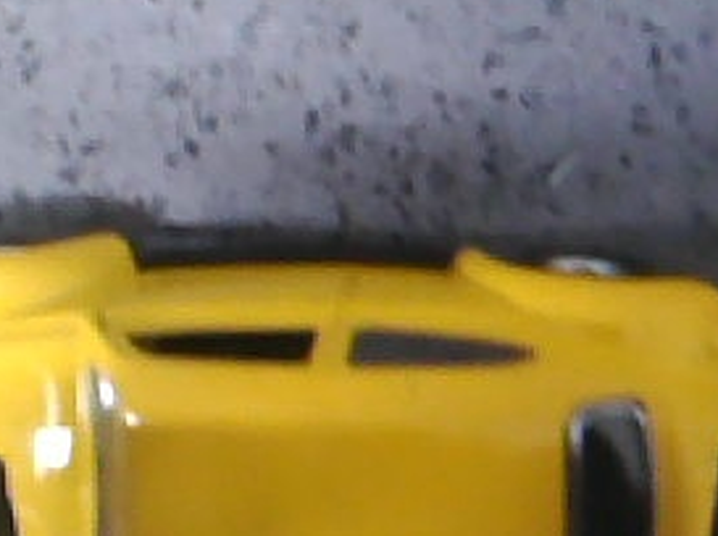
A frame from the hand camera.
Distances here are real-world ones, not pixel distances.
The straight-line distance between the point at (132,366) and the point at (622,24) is 6.9 cm.
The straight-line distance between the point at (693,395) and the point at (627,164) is 3.2 cm.
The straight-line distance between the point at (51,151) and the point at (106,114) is 0.8 cm.
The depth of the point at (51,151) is 15.9 cm.
